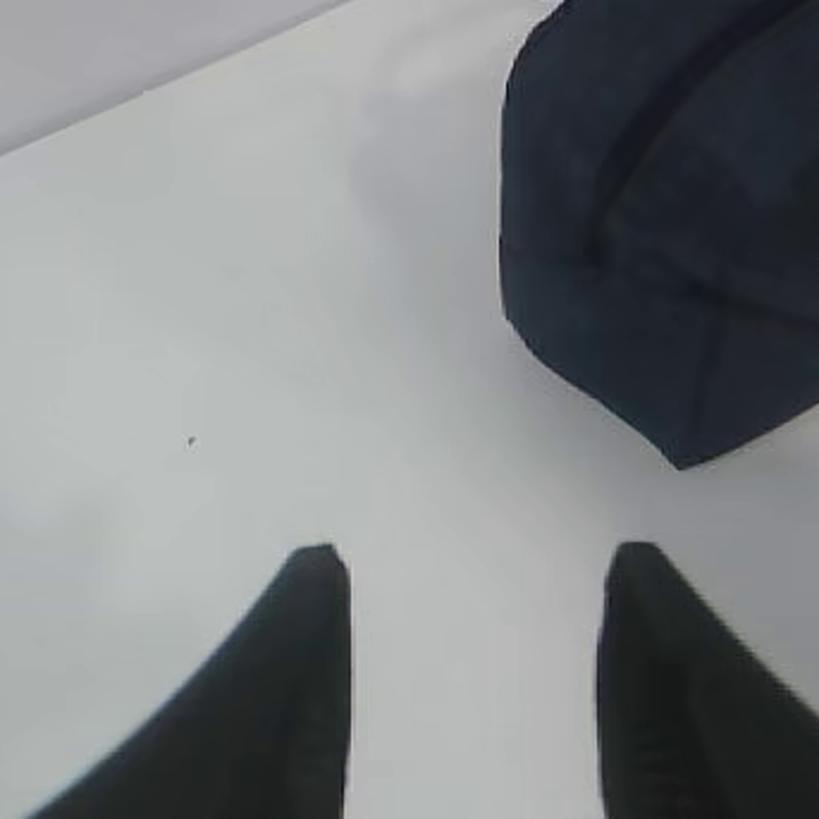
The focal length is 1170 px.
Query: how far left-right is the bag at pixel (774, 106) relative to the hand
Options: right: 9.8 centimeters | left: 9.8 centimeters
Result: right: 9.8 centimeters
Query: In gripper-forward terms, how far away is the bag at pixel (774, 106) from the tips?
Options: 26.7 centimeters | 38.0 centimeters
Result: 26.7 centimeters
